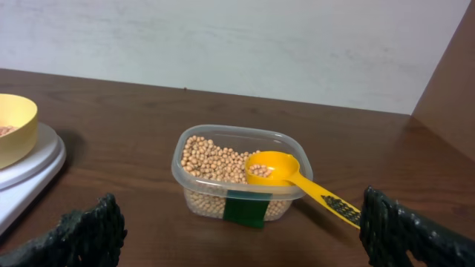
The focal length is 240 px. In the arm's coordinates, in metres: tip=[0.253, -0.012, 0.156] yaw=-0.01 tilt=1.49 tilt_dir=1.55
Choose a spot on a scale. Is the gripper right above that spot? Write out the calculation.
Scale: at (25, 177)
Where the gripper would land: below the image
Gap right in the image ≈ -0.220 m
Gap up in the image ≈ 0.139 m
Image right, in the arm's axes = (cos(yaw), sin(yaw)) = (cos(-0.01), sin(-0.01)) = (1.000, -0.010)
Image up, in the arm's axes = (-sin(yaw), cos(yaw)) = (0.010, 1.000)
Move = gap right × image right + gap up × image up = -0.220 × (1.000, -0.010) + 0.139 × (0.010, 1.000) = (-0.219, 0.141) m
Goal = tip + move = (0.253, -0.012) + (-0.219, 0.141) = (0.034, 0.129) m
Distance to move = √((-0.219)² + 0.141²) = 0.260 m
Lined up (within 0.02 m)? 0.260 ≥ 0.02, so no
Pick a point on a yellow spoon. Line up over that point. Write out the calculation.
Yellow spoon: at (289, 167)
Where the gripper would land: below the image
Gap right in the image ≈ 0.078 m
Gap up in the image ≈ 0.174 m
Image right, in the arm's axes = (cos(yaw), sin(yaw)) = (cos(-0.01), sin(-0.01)) = (1.000, -0.010)
Image up, in the arm's axes = (-sin(yaw), cos(yaw)) = (0.010, 1.000)
Move = gap right × image right + gap up × image up = 0.078 × (1.000, -0.010) + 0.174 × (0.010, 1.000) = (0.080, 0.173) m
Goal = tip + move = (0.253, -0.012) + (0.080, 0.173) = (0.333, 0.161) m
Distance to move = √(0.080² + 0.173²) = 0.191 m
Lined up before moving (within 0.02 m)? 0.191 ≥ 0.02, so no
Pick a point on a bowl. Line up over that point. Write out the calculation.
Bowl: at (18, 108)
Where the gripper would land: below the image
Gap right in the image ≈ -0.265 m
Gap up in the image ≈ 0.206 m
Image right, in the arm's axes = (cos(yaw), sin(yaw)) = (cos(-0.01), sin(-0.01)) = (1.000, -0.010)
Image up, in the arm's axes = (-sin(yaw), cos(yaw)) = (0.010, 1.000)
Move = gap right × image right + gap up × image up = -0.265 × (1.000, -0.010) + 0.206 × (0.010, 1.000) = (-0.263, 0.209) m
Goal = tip + move = (0.253, -0.012) + (-0.263, 0.209) = (-0.010, 0.197) m
Distance to move = √((-0.263)² + 0.209²) = 0.336 m
Lined up before moving (within 0.02 m)? 0.336 ≥ 0.02, so no
